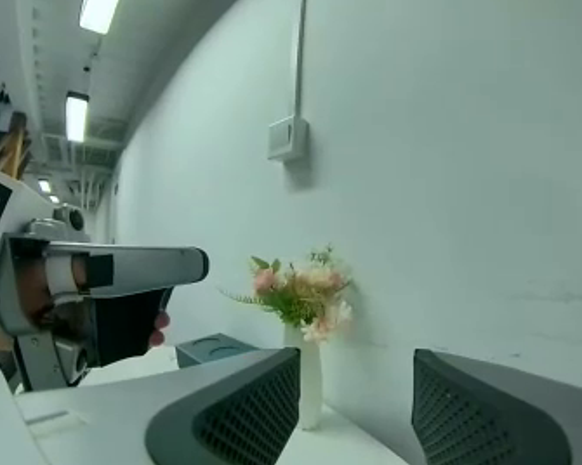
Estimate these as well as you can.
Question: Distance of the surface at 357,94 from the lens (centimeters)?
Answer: 46.9 centimeters

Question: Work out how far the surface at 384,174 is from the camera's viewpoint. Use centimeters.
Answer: 42.0 centimeters

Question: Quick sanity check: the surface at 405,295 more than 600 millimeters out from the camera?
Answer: nope

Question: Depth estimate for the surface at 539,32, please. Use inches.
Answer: 8.3 inches

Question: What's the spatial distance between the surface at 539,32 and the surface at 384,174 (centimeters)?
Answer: 34.4 centimeters

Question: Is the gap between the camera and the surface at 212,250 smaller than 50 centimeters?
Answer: nope

